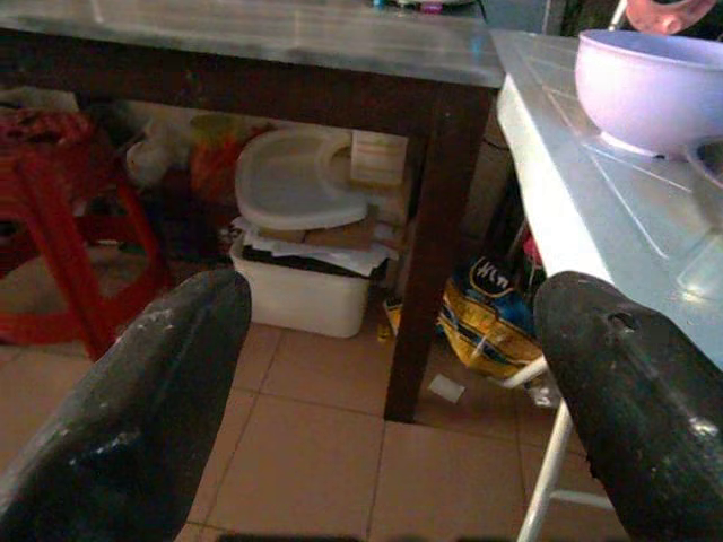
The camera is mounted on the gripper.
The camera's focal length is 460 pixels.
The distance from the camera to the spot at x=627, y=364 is 2.7 inches.
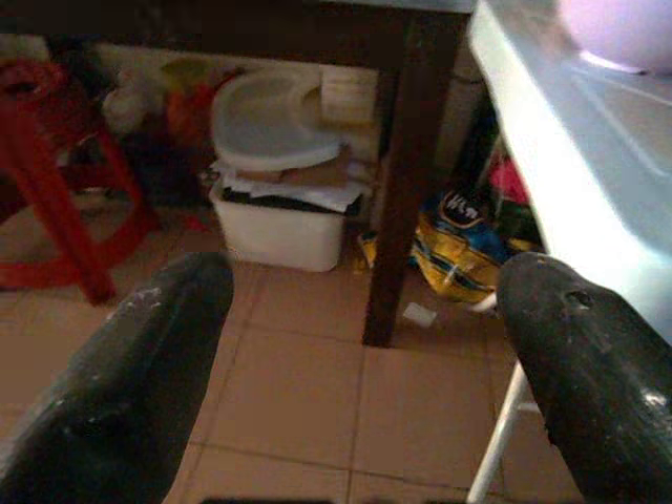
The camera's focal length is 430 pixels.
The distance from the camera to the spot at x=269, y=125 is 40.3 inches.
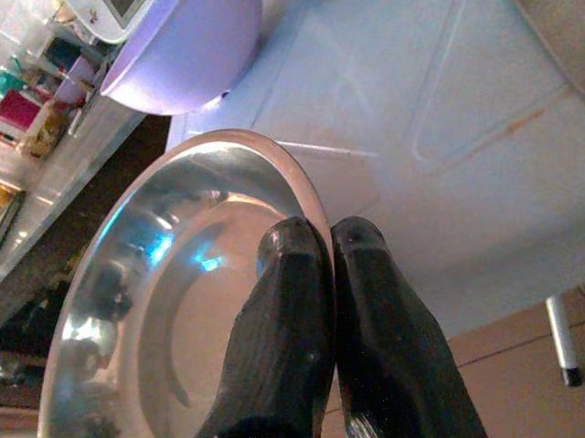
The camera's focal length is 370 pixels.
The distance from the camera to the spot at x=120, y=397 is 6.6 inches.
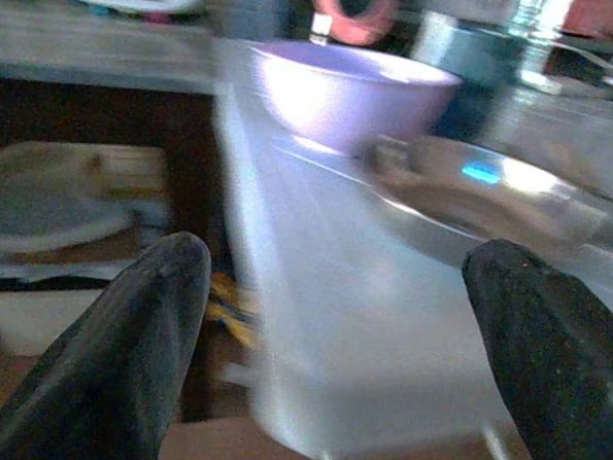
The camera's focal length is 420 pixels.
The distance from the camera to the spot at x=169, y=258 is 3.2 inches.
